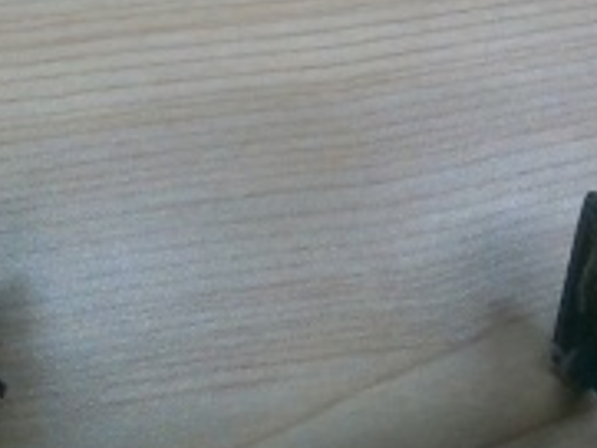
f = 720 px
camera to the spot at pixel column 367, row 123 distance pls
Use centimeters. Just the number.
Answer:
12.4
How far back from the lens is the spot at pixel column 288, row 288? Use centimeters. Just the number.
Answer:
11.2
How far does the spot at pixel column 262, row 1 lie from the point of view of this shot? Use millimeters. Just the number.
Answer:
131
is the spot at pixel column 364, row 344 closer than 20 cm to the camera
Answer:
Yes.
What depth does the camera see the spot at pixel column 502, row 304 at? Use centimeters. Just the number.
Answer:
11.6
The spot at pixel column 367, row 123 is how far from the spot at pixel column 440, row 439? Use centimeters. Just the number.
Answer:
5.2
